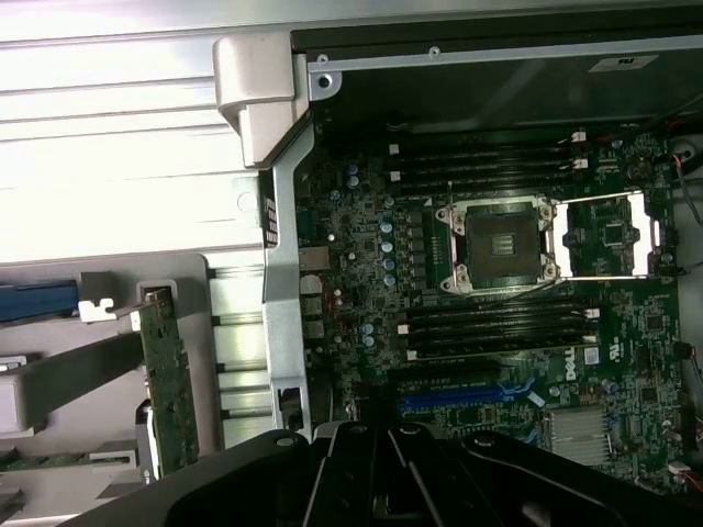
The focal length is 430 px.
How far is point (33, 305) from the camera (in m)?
0.270
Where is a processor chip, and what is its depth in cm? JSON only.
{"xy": [501, 240], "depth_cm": 34.1}
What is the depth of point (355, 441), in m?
0.101
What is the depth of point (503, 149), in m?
0.339
